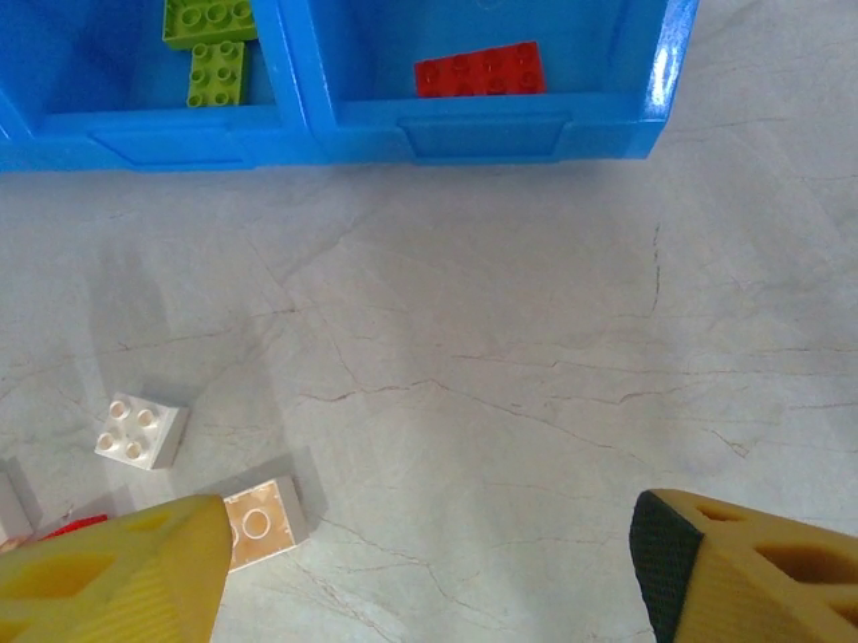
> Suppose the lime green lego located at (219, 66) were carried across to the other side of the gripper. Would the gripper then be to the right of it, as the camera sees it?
No.
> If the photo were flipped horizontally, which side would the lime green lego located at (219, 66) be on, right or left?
Right.
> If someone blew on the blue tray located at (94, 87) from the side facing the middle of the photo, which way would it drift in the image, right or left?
Left.
